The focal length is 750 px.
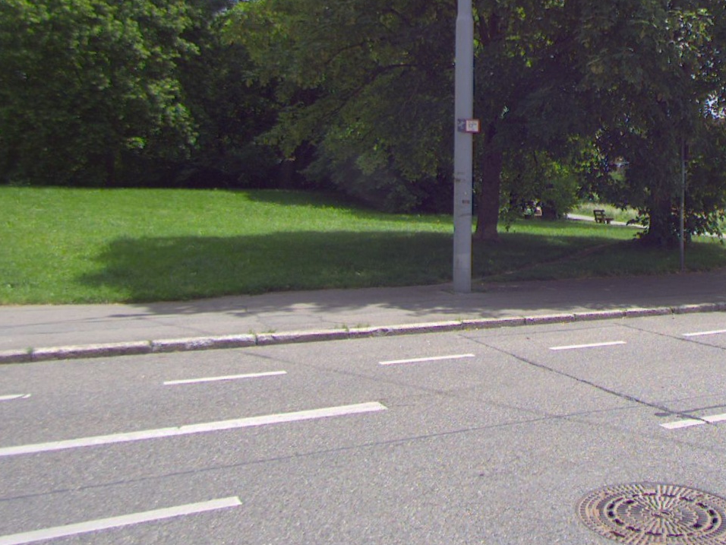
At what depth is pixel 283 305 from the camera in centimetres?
1035

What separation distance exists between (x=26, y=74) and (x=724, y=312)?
34897 mm

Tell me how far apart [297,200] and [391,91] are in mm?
16933

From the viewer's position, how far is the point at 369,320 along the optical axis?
9290mm

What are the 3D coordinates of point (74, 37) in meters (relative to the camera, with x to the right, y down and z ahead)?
(-12.23, -9.83, 34.85)

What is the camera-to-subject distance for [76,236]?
1783cm

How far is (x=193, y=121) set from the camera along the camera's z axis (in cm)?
3825

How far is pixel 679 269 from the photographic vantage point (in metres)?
14.6

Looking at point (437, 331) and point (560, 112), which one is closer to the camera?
point (437, 331)

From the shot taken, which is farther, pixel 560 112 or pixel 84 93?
pixel 84 93

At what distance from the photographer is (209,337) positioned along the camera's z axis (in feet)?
28.5

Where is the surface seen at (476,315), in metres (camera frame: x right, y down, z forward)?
(1.48, 0.54, 9.69)

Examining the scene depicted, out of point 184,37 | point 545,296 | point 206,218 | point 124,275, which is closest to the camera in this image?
point 545,296

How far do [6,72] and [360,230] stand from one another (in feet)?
77.4

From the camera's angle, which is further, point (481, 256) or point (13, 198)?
point (13, 198)

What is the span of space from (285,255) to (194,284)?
11.2 ft

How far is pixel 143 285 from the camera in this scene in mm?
12033

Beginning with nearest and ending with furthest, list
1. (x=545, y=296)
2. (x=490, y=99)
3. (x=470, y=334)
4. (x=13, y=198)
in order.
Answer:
(x=470, y=334) → (x=545, y=296) → (x=490, y=99) → (x=13, y=198)

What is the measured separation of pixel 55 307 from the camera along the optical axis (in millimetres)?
10437

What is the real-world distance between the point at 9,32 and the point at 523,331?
3277cm

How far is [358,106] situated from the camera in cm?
2158

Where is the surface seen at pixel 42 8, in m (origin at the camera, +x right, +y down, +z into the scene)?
(-13.62, -11.07, 35.09)

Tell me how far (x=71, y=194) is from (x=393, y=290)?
21450 mm
